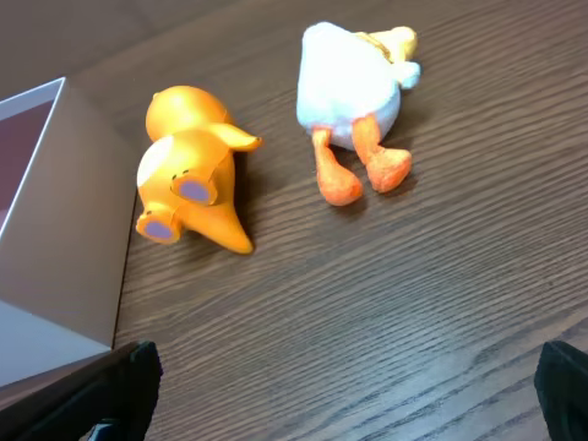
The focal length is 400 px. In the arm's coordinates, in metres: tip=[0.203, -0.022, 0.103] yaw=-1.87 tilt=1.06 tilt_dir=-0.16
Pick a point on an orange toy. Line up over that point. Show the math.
Orange toy: at (186, 167)
Spot straight below the gripper: (401, 430)
Error right in the picture: about -0.110 m
Error up in the picture: about 0.136 m
Picture right, in the arm's axes = (cos(yaw), sin(yaw)) = (cos(-1.87), sin(-1.87)) = (-0.295, -0.956)
Picture up, in the arm's axes = (-sin(yaw), cos(yaw)) = (0.956, -0.295)
Move = error right * picture right + error up * picture up = -0.110 * (-0.295, -0.956) + 0.136 * (0.956, -0.295) = (0.162, 0.065) m
Goal = tip + move = (0.203, -0.022) + (0.162, 0.065) = (0.365, 0.043) m
Length of the move = sqrt(0.162^2 + 0.065^2) = 0.175 m
Lined up before moving (within 0.02 m)? 0.175 >= 0.02, so no
